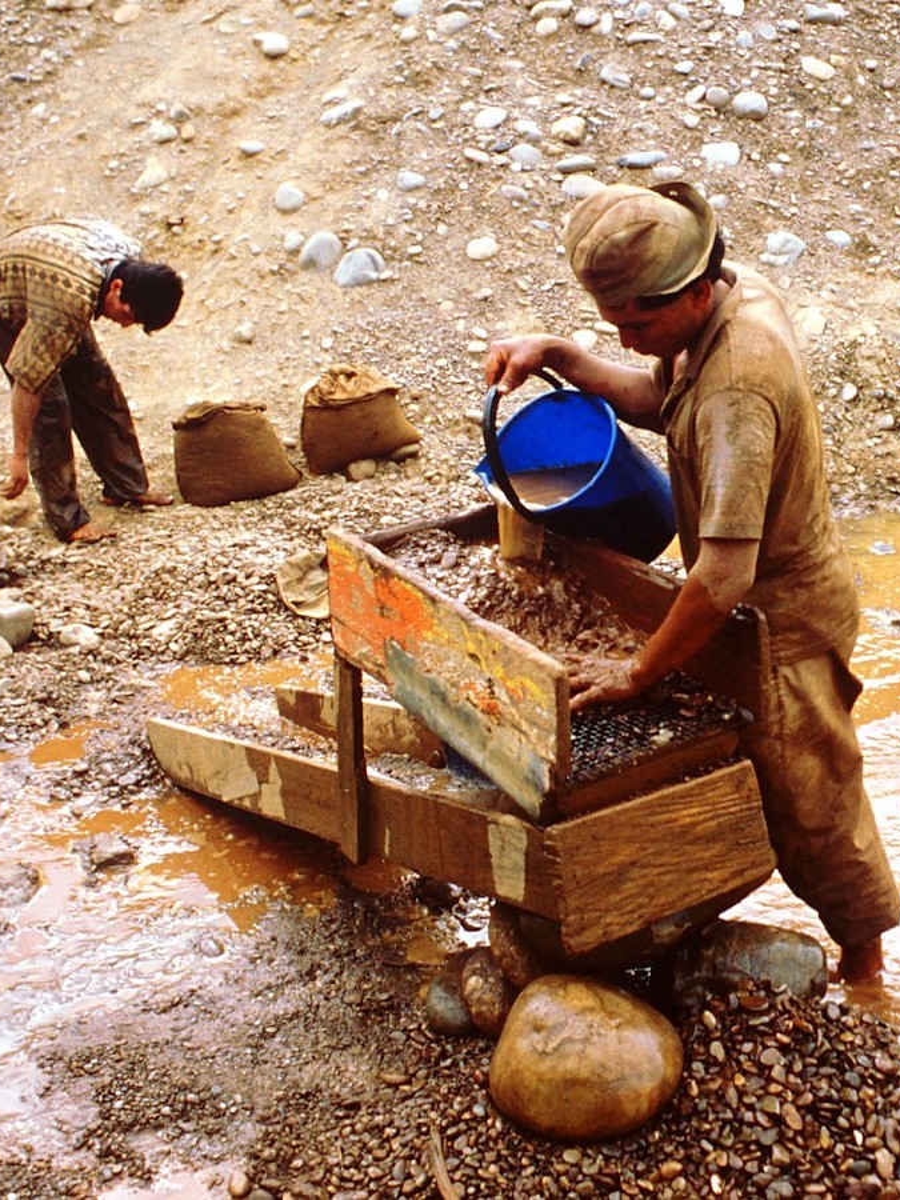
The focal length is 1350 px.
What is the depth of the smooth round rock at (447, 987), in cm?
303.1
